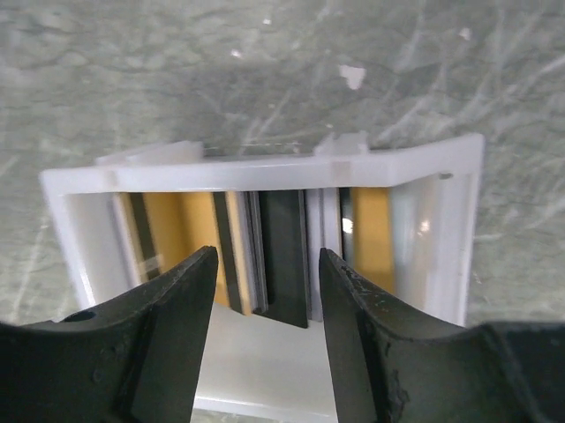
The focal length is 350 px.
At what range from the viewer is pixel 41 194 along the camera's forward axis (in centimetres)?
24.8

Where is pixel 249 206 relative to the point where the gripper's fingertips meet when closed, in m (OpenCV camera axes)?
(-0.018, -0.023, 0.035)

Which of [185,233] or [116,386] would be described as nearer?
[116,386]

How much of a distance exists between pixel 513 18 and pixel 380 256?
12.8cm

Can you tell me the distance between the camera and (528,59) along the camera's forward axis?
156mm

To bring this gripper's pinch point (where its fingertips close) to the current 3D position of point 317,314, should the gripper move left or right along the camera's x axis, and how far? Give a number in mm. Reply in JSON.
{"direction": "right", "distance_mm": 19}

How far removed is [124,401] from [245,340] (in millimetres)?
129

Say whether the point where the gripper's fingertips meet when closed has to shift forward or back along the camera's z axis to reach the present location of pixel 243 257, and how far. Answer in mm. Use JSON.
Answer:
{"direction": "forward", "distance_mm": 42}

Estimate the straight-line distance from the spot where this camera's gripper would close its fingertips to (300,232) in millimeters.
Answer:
36

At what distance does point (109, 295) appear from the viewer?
0.169m

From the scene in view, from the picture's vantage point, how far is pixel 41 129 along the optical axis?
23.0 centimetres

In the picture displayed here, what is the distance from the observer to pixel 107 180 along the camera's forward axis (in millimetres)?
137

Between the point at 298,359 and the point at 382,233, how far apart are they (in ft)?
0.265

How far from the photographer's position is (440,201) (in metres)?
0.146

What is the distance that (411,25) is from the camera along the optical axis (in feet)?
0.533

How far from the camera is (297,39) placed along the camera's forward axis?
17.6 centimetres

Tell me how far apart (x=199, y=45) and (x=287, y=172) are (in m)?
0.115

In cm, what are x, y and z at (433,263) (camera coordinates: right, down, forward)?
(6.9, 2.2, 15.6)

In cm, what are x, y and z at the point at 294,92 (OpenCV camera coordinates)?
(0.7, -6.5, 18.5)

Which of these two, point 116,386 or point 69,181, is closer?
point 116,386

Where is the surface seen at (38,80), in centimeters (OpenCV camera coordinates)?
(-15.5, -8.5, 21.8)

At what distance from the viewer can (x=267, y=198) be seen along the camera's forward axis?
183 mm

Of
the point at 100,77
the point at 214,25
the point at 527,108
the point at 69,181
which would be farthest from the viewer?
the point at 100,77

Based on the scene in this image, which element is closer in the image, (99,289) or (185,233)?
(99,289)

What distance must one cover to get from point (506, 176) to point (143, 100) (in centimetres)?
20.6

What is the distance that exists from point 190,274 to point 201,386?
0.092m

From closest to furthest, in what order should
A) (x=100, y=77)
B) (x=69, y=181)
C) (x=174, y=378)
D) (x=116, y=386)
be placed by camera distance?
(x=116, y=386)
(x=174, y=378)
(x=69, y=181)
(x=100, y=77)
